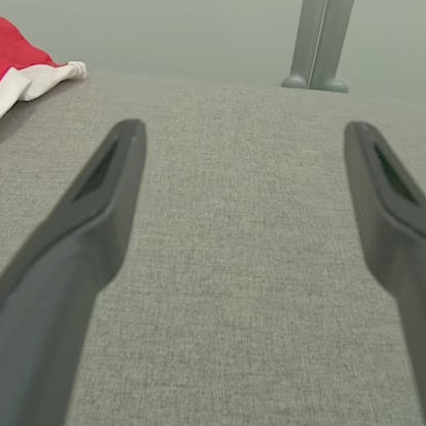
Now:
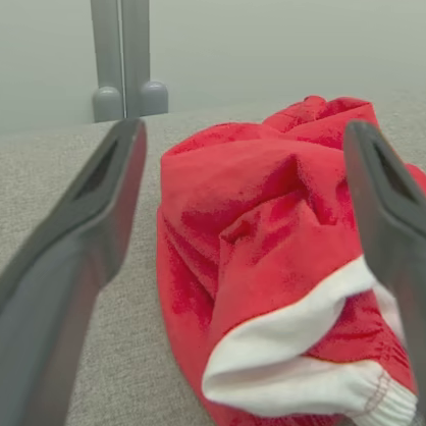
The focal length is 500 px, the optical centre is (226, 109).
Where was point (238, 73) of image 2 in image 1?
[417, 90]
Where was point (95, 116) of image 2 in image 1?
hidden
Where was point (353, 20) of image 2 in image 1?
out of view
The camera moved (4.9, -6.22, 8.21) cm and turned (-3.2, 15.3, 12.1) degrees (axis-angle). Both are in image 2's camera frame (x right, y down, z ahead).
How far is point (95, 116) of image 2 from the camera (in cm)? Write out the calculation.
Same point in image 1: hidden, so can't triangulate
Depth ≈ 69.6 cm
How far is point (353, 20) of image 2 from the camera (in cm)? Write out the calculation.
Same point in image 1: out of view, so can't triangulate
Depth ≈ 76.5 cm
